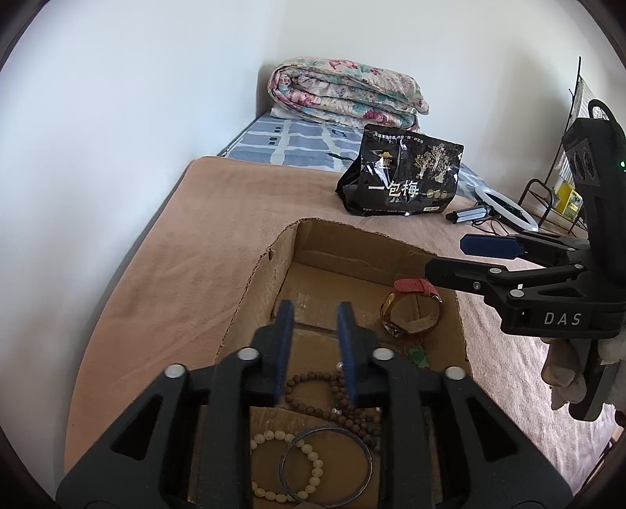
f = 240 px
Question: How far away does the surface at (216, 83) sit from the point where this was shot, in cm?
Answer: 44 cm

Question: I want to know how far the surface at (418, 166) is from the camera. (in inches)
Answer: 15 in

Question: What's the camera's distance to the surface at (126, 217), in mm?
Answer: 244 mm

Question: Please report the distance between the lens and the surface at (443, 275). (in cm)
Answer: 13 cm

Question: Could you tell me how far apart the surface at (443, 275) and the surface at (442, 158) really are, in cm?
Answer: 34 cm

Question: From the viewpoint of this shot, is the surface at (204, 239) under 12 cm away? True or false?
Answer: false

